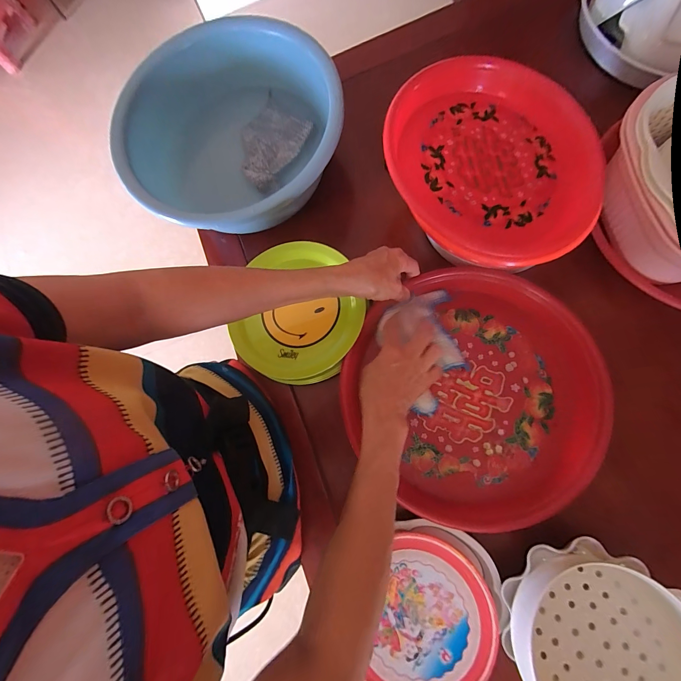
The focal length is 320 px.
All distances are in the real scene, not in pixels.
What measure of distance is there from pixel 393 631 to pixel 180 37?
32.68 inches

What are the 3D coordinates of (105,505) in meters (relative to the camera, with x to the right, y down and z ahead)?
(-0.133, 0.094, 0.180)

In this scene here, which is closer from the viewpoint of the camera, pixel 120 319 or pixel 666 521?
pixel 120 319

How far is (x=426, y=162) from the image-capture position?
14.86 inches

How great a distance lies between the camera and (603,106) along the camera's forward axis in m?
0.537

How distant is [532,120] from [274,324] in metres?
0.429

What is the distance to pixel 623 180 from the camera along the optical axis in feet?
1.338

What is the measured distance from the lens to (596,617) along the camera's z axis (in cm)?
33.9

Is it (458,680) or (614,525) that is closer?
(458,680)

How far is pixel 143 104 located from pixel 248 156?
0.578 feet

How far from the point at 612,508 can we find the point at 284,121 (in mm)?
720

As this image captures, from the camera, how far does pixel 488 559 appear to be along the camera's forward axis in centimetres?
37.3

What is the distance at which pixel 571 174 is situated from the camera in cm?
39.3

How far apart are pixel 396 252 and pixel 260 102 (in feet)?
1.214

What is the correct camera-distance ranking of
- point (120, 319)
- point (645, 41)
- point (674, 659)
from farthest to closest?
1. point (645, 41)
2. point (674, 659)
3. point (120, 319)

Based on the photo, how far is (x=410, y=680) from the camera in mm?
347

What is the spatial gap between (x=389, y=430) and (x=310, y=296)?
16.8cm

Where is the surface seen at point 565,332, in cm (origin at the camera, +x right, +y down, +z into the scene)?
(29.0, -1.0, 40.8)

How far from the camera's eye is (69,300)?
25.7cm

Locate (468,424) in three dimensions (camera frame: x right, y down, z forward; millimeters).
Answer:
(169, 111, 418)

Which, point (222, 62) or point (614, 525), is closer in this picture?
point (614, 525)

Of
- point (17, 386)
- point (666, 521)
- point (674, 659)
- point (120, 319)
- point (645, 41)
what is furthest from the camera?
point (645, 41)

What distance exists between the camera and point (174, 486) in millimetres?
222
